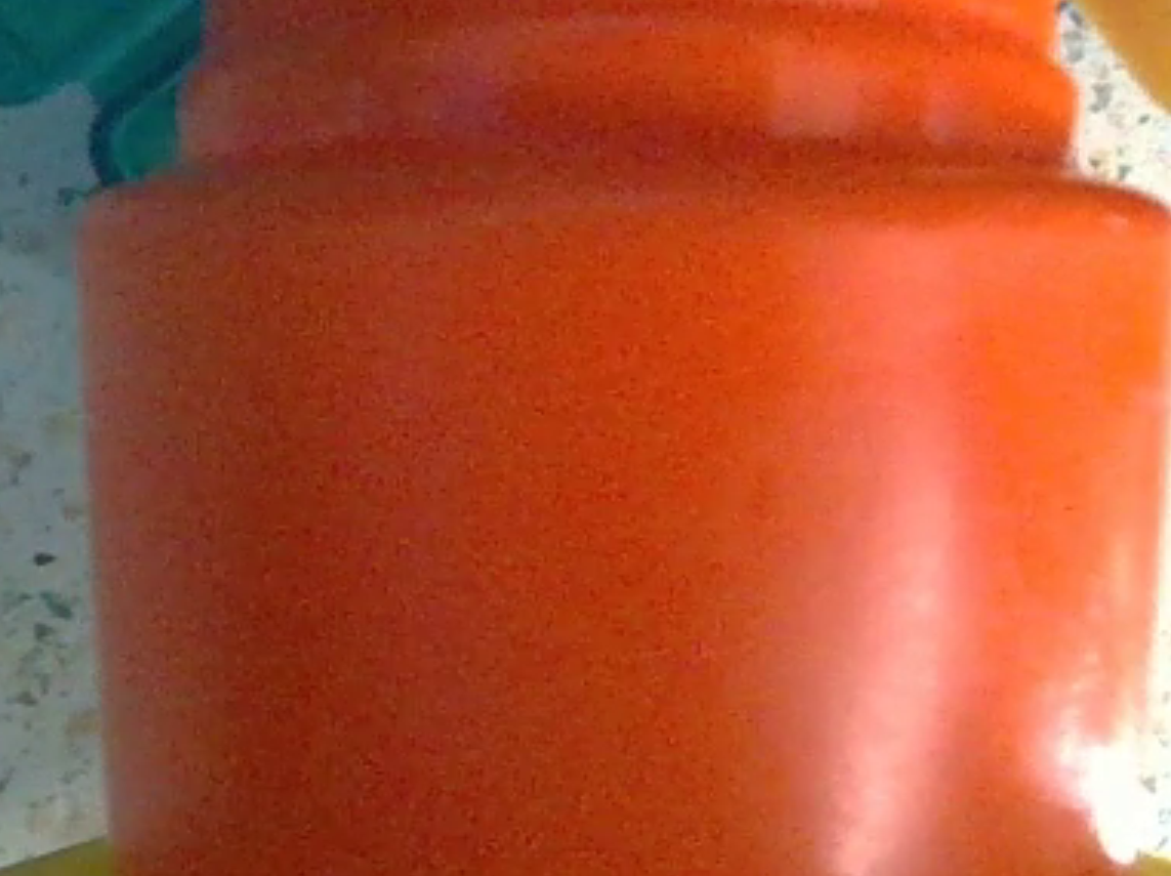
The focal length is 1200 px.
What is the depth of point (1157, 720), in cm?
15.0
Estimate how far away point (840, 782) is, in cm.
4.8
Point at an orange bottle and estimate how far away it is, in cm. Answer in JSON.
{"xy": [622, 597], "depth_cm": 4.6}
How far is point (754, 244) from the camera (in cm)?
4.4
